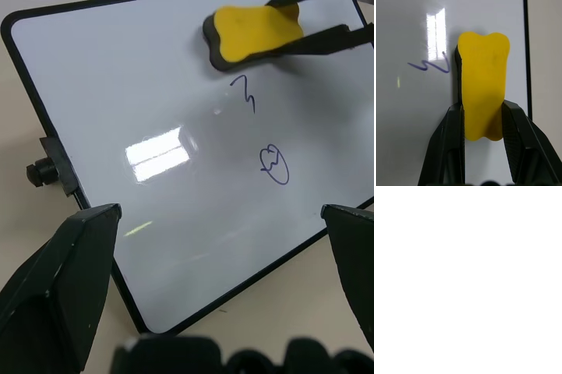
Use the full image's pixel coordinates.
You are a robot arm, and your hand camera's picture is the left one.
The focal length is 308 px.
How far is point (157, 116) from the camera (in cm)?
18.7
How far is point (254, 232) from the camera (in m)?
0.198
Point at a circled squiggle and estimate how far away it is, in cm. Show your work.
Location: (275, 164)
Endpoints: (264, 148), (282, 185)
Size in pixels = sqrt((282 - 264)^2 + (185 - 148)^2) = 41 px
True size: about 2.8 cm
Depth = focal length * true size / size in pixels = 308 * 2.8 / 41 = 21.0 cm
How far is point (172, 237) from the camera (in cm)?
17.8
